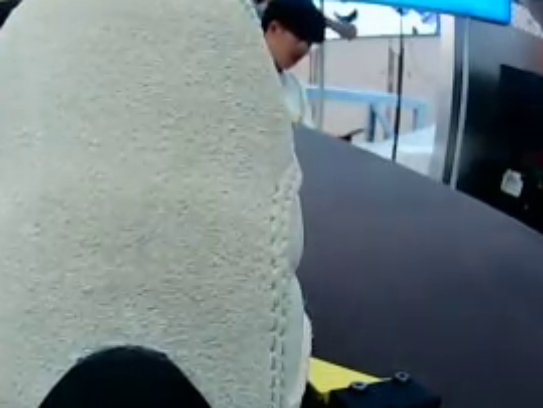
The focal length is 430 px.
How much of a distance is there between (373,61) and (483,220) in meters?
3.834

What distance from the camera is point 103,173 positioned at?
62 mm

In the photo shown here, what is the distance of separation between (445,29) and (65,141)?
2115 millimetres

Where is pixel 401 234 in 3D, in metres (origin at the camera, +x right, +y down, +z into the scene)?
(0.104, 0.023, 0.326)

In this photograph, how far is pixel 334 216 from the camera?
13.87 inches

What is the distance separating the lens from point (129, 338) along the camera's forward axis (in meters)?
0.062

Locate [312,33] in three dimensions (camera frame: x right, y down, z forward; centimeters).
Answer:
(18.0, -61.2, 147.6)

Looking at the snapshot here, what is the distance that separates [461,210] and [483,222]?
0.117ft

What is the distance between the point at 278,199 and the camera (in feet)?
0.242

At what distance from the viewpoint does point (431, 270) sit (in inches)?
10.51

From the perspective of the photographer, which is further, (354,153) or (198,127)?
(354,153)

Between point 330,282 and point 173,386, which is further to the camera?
point 330,282

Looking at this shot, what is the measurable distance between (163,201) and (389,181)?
45.3cm

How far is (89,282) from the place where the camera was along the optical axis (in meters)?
0.061

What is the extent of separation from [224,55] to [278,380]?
0.058 meters

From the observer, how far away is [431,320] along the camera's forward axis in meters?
0.208

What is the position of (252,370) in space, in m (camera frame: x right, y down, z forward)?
(-0.002, 0.028, 0.069)

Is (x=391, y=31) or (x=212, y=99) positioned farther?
(x=391, y=31)

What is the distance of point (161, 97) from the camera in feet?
0.214

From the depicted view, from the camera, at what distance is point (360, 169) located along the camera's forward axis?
53.4 cm

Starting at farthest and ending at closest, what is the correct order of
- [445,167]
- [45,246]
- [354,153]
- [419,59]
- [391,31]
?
1. [391,31]
2. [419,59]
3. [445,167]
4. [354,153]
5. [45,246]

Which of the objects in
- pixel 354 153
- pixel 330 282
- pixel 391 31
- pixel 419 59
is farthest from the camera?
pixel 391 31
